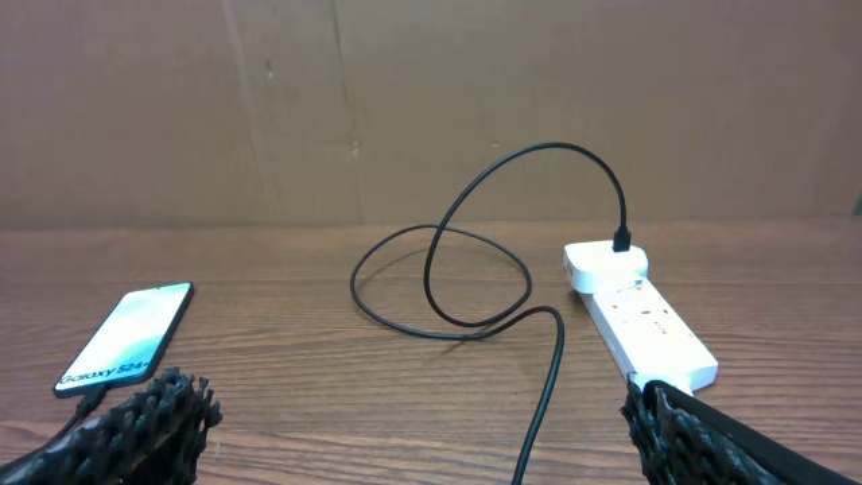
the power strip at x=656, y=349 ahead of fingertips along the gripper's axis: 19 cm
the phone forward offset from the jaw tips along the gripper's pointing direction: 23 cm
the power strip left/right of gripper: right
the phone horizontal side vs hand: left
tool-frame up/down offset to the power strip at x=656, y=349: down by 14 cm
